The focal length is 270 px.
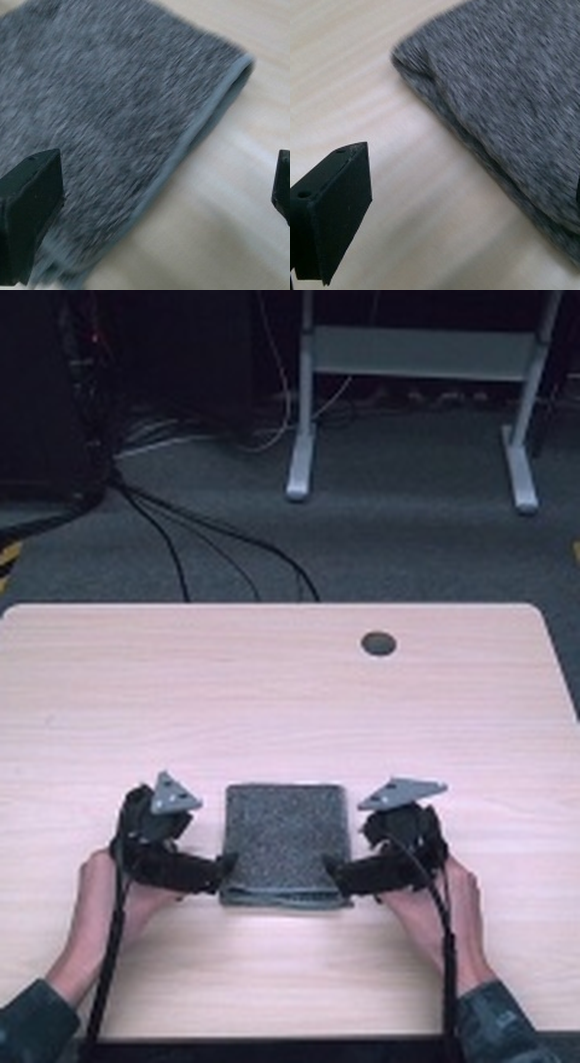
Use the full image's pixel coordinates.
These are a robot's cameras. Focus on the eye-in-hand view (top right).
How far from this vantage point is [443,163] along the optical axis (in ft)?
0.447

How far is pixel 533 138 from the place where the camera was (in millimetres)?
128

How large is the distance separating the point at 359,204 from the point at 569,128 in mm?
101

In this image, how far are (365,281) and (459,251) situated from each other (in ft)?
0.137

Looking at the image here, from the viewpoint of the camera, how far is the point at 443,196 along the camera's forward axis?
0.129m

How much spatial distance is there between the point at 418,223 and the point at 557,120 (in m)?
0.083

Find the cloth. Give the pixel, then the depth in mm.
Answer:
(559, 101), 133 mm

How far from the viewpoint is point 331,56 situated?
166 millimetres

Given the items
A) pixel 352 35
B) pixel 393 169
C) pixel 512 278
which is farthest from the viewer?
pixel 352 35

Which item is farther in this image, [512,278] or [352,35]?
[352,35]

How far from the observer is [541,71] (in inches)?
5.52

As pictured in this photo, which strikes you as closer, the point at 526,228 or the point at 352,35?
the point at 526,228

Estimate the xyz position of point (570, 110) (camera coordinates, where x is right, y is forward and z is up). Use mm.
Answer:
(68, 130, 17)

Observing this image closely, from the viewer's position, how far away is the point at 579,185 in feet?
0.287

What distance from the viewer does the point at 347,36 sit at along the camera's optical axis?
0.172 meters

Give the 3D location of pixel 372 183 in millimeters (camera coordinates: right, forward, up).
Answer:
(-30, 132, -19)

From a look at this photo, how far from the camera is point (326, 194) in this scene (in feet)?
0.224
